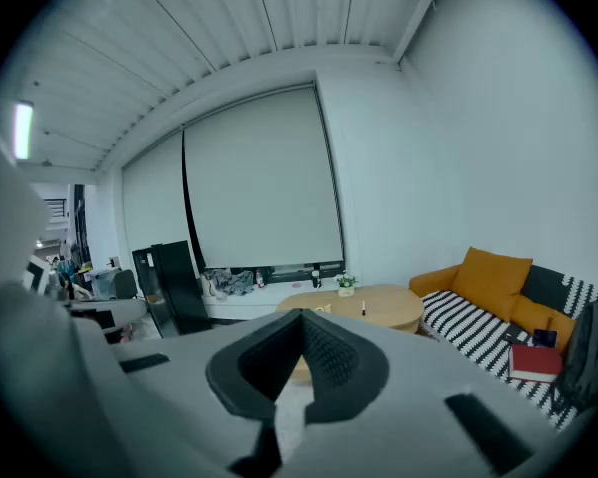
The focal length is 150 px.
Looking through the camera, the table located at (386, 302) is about 88 cm away.
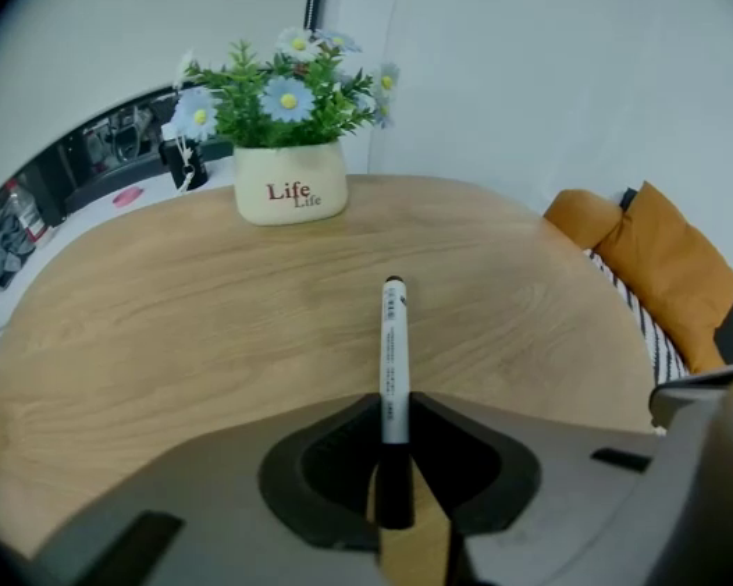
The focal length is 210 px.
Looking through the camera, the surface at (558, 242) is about 28 cm away.
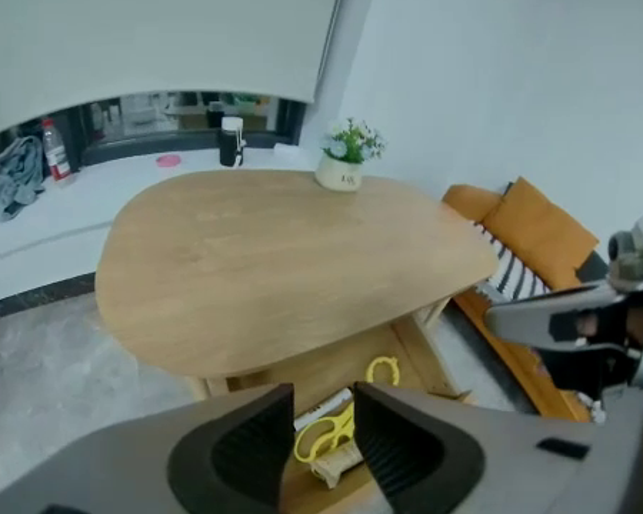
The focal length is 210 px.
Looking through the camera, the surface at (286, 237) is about 36 cm away.
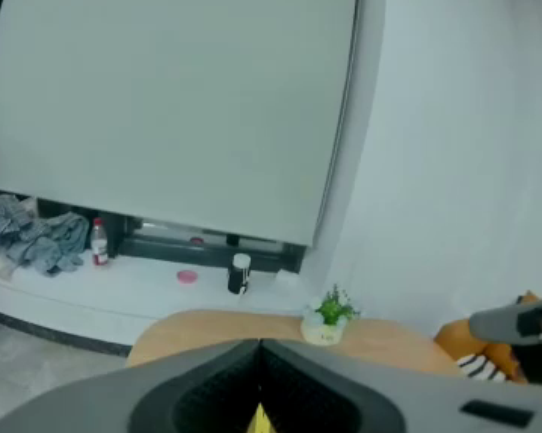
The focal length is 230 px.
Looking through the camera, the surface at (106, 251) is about 80 cm away.
